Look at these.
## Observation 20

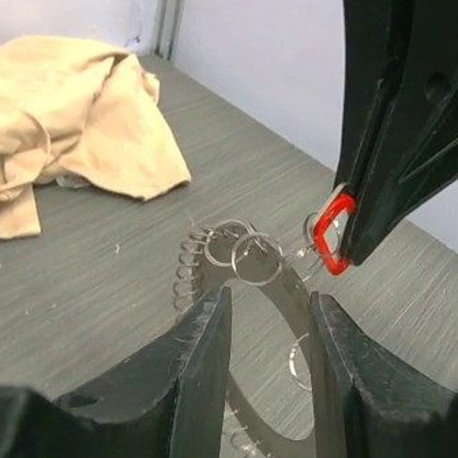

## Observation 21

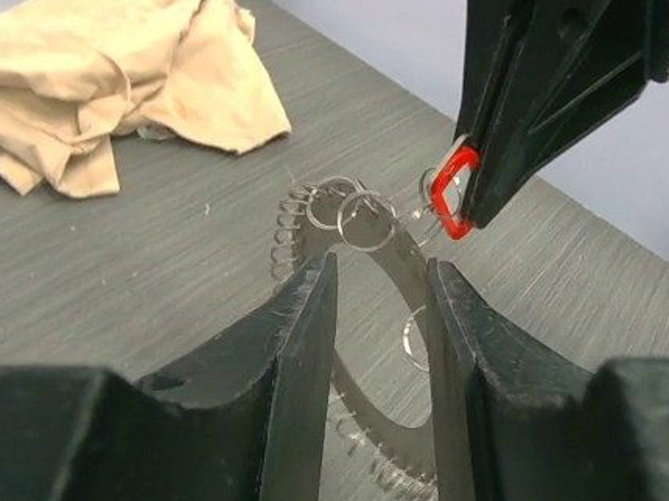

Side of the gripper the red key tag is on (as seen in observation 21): right
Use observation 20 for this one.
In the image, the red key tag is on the right.
